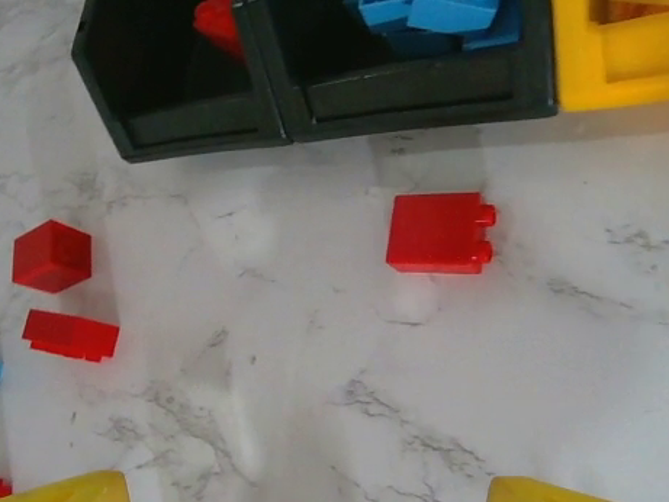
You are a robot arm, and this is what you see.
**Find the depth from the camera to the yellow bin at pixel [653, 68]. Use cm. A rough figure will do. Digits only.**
20

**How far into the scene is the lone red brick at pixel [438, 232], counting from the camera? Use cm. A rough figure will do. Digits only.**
24

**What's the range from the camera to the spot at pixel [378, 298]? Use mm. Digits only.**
264

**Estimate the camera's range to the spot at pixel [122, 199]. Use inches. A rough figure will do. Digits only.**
15

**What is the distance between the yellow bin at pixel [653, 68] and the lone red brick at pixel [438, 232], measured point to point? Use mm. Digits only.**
94

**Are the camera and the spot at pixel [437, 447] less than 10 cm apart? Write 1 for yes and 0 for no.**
0

